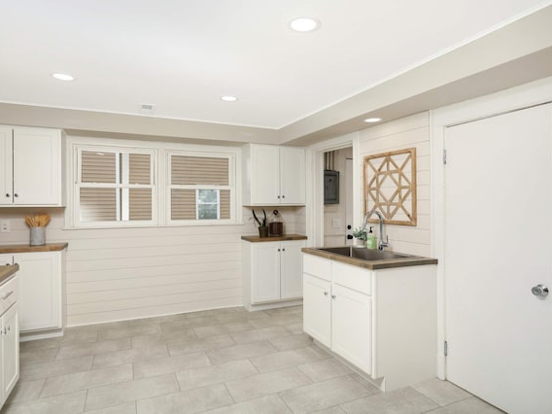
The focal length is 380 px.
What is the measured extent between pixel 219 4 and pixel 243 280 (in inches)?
150

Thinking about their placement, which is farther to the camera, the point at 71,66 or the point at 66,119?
the point at 66,119

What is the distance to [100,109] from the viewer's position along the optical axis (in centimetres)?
387

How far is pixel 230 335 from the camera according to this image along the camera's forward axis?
3.92m

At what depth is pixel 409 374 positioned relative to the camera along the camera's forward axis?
2.84 metres

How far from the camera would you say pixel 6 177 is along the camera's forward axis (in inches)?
146

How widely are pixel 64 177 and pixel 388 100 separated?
11.2ft

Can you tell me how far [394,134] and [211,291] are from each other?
3029mm

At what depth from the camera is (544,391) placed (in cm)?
224

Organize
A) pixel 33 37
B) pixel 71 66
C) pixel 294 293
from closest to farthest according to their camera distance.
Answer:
pixel 33 37 → pixel 71 66 → pixel 294 293

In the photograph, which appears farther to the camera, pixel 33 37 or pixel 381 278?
pixel 381 278

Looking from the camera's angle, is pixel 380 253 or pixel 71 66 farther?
pixel 380 253

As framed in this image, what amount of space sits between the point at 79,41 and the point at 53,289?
2.62 m

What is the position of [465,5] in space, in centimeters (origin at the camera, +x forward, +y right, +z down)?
(182, 93, -98)

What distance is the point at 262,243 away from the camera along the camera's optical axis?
482 cm

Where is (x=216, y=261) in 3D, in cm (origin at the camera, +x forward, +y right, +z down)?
(497, -79, 72)

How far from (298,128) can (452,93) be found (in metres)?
2.02

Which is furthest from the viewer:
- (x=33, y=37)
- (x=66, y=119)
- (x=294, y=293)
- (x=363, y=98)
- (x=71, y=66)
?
(x=294, y=293)

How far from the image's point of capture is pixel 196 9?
1895 millimetres

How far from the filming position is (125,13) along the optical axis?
193cm

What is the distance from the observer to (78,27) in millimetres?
2096

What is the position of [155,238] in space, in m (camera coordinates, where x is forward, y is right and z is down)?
(4.65, -1.48, 0.39)

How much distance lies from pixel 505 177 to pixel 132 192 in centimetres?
386
